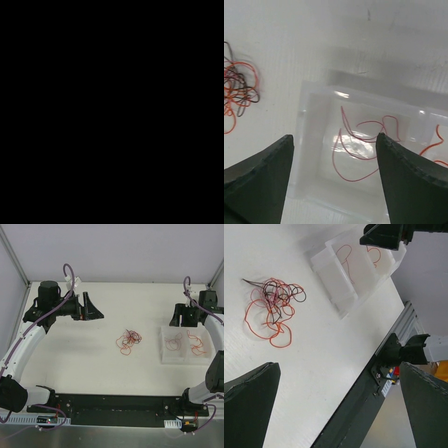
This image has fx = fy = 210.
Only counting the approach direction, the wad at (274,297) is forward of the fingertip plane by 26.0 centimeters.
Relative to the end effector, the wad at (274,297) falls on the left.
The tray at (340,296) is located 38.8 centimeters from the end effector's fingertips.
